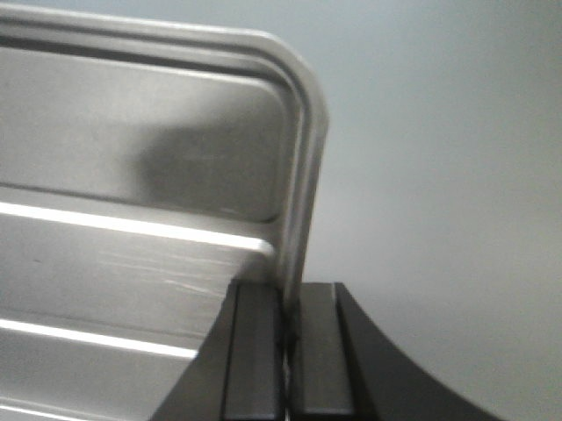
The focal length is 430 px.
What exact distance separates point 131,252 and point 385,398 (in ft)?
0.275

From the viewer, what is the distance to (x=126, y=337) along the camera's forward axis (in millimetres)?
135

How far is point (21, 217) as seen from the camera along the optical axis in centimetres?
12.5

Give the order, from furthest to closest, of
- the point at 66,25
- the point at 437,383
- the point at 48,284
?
the point at 48,284
the point at 66,25
the point at 437,383

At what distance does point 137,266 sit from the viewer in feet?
0.414

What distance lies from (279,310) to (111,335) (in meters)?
0.062

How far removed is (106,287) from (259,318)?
58 millimetres

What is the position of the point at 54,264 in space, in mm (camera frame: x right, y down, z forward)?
(-66, 21, 129)

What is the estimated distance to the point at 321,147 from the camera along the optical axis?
0.331ft

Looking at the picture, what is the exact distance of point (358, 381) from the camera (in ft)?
0.247

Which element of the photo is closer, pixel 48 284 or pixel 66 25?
pixel 66 25

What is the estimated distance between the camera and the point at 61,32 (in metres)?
0.104

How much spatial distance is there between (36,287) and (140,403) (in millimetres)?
50

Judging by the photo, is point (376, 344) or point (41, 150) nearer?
point (376, 344)

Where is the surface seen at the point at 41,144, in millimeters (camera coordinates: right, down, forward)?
(-65, -14, 119)

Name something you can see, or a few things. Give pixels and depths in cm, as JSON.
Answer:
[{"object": "tray", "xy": [132, 149], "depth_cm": 11.5}]

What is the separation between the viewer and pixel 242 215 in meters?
0.117

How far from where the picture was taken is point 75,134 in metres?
0.116
